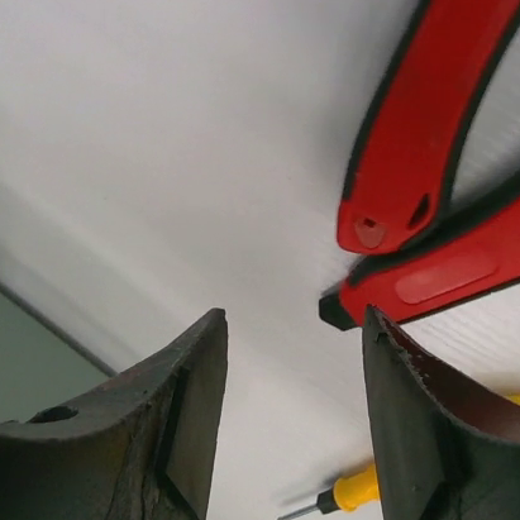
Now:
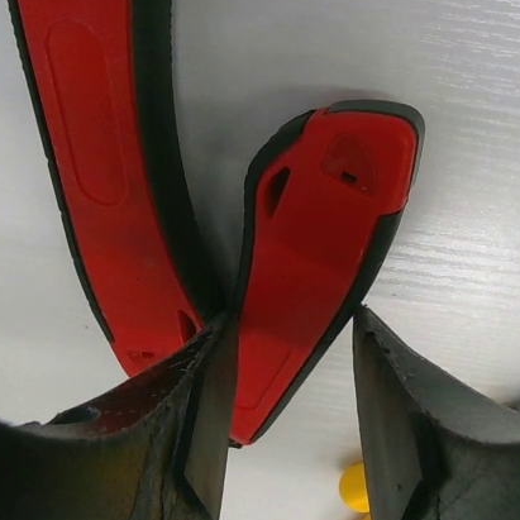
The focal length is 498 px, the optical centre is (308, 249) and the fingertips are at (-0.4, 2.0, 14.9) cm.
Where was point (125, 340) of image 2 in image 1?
[358, 203]
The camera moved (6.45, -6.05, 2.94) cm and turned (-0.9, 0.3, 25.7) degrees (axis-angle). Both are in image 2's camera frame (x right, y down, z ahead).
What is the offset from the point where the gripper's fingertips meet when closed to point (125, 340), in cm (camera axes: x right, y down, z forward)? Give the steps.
In image 1: (358, 203)
Lens distortion: small
With the camera's turn undone = (358, 203) rotated by (0.9, -0.3, -25.7) degrees = (329, 179)
Disparity in x = 329 - 125 = 204 px
Pixels from centre = 329 - 308 = 21 px
Depth = (focal length * move right - pixels from centre * move ahead) / disparity = (498 * 6.45 - 21 * 2.94) / 204 = (3212.1 - 61.74) / 204 = 3150.36 / 204 = 15.4 cm
Right of the camera = (x - centre x) * depth / focal length = (125 - 308) * 15.4 / 498 = -5.7 cm
Down from the camera = (y - centre y) * depth / focal length = (340 - 249) * 15.4 / 498 = 2.8 cm
Offset = (right, down, depth) - fingertips = (-5.7, 2.8, 15.4) - (-0.4, 2.0, 14.9) = (-5.3, 0.8, 0.5) cm
Would the fingertips close on that exact spot? no
